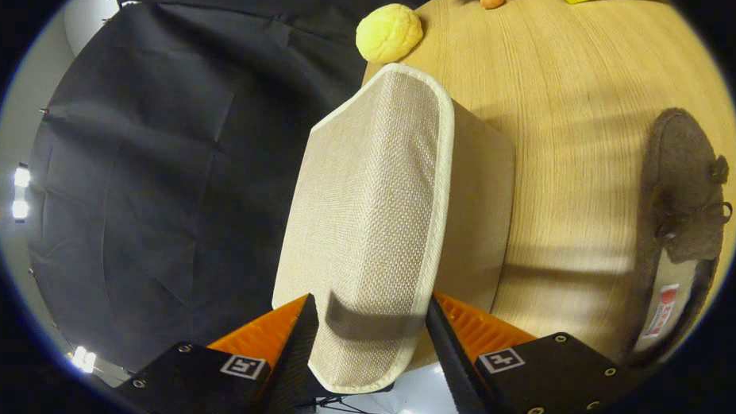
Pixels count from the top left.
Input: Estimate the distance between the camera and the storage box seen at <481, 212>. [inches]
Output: 8.2 in
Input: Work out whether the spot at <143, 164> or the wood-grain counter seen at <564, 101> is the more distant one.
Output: the spot at <143, 164>
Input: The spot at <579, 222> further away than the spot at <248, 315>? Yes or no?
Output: no
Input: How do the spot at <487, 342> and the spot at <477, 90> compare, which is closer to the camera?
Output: the spot at <487, 342>
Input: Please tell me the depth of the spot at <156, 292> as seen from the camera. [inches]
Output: 26.2 in
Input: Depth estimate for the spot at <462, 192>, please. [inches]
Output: 7.2 in
